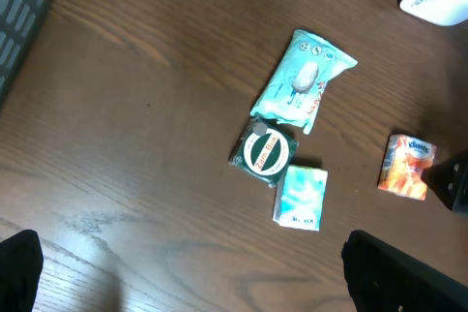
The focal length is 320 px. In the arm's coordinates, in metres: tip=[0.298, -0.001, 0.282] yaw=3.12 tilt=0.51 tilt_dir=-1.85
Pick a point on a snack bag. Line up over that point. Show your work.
Snack bag: at (410, 155)
Spot straight below the gripper: (154, 174)
Offset right in the picture ≈ 0.329 m
Offset up in the picture ≈ 0.025 m
Picture right, in the arm's axes = (cos(yaw), sin(yaw)) = (cos(3.12), sin(3.12)) = (-1.000, 0.022)
Picture up, in the arm's axes = (-sin(yaw), cos(yaw)) = (-0.022, -1.000)
Move = offset right × picture right + offset up × picture up = 0.329 × (-1.000, 0.022) + 0.025 × (-0.022, -1.000) = (-0.330, -0.018) m
Target = tip + move = (0.298, -0.001) + (-0.330, -0.018) = (-0.032, -0.019) m
Length of the move = √((-0.330)² + (-0.018)²) = 0.330 m
Already lined up (within 0.02 m)? 0.330 ≥ 0.02, so no
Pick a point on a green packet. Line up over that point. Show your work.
Green packet: at (266, 147)
Spot straight below the gripper: (154, 174)
Offset right in the picture ≈ 0.131 m
Offset up in the picture ≈ 0.033 m
Picture right, in the arm's axes = (cos(yaw), sin(yaw)) = (cos(3.12), sin(3.12)) = (-1.000, 0.022)
Picture up, in the arm's axes = (-sin(yaw), cos(yaw)) = (-0.022, -1.000)
Move = offset right × picture right + offset up × picture up = 0.131 × (-1.000, 0.022) + 0.033 × (-0.022, -1.000) = (-0.132, -0.030) m
Target = tip + move = (0.298, -0.001) + (-0.132, -0.030) = (0.166, -0.031) m
Length of the move = √((-0.132)² + (-0.030)²) = 0.135 m
Already lined up (within 0.02 m)? 0.135 ≥ 0.02, so no
